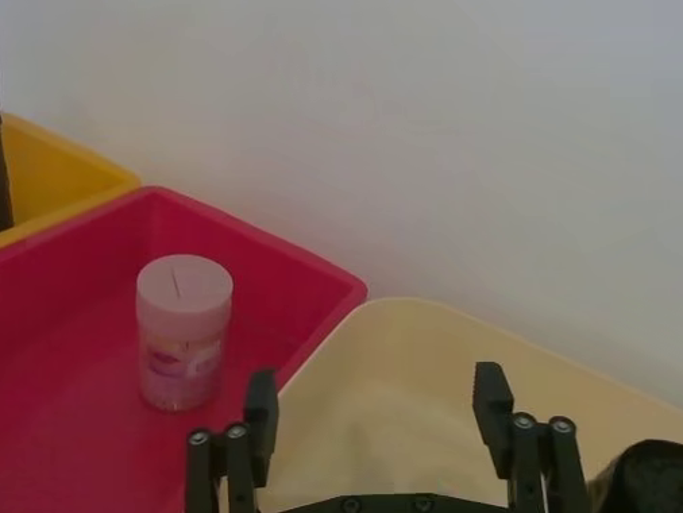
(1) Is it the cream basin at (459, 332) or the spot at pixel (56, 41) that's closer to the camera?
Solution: The cream basin at (459, 332)
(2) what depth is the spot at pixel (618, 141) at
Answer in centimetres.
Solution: Roughly 30 centimetres
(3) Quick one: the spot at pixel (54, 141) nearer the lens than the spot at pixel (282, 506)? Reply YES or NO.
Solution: NO
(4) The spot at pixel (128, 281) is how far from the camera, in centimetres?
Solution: Roughly 38 centimetres
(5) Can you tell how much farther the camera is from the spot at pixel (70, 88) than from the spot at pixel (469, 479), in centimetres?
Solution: Roughly 14 centimetres
